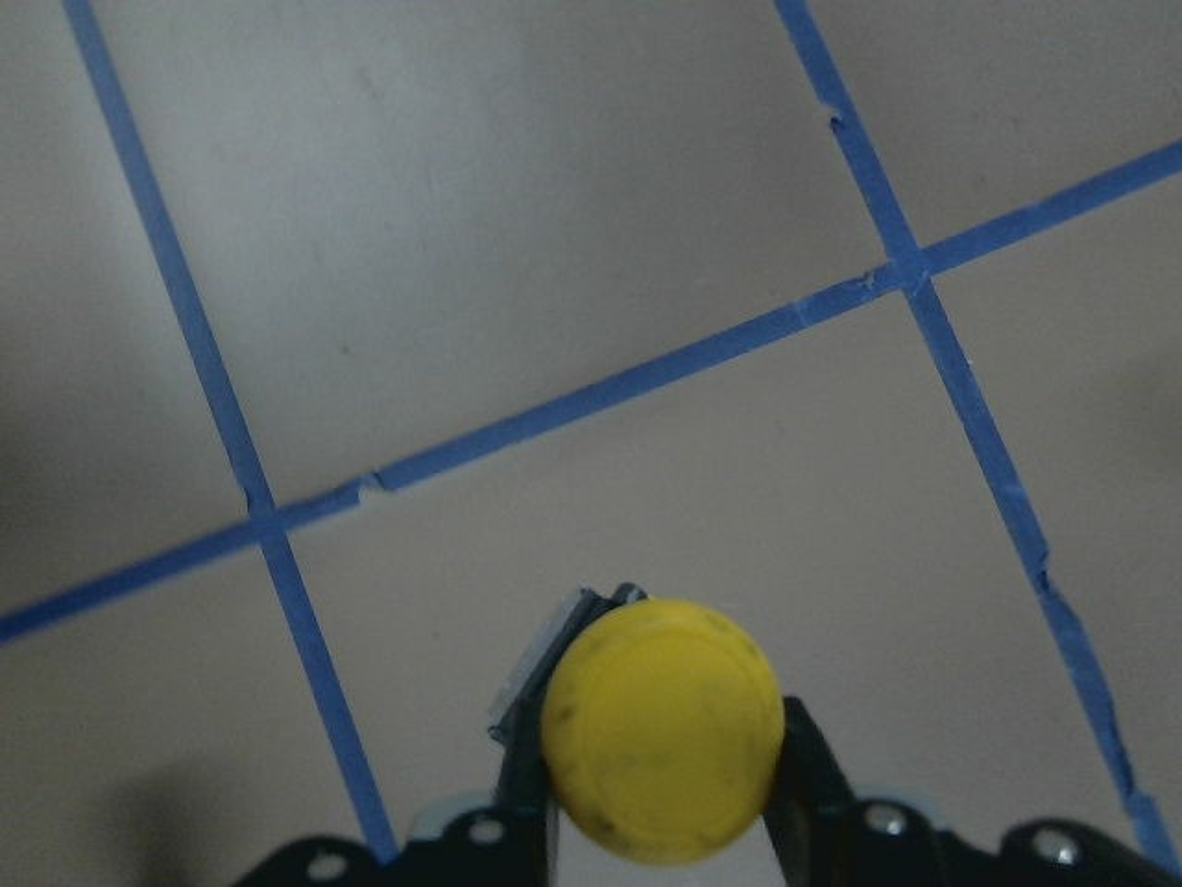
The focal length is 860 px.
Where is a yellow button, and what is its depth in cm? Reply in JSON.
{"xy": [662, 716], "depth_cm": 13.8}
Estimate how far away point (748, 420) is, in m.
0.294
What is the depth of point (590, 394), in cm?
29.9
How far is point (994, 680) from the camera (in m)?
0.282
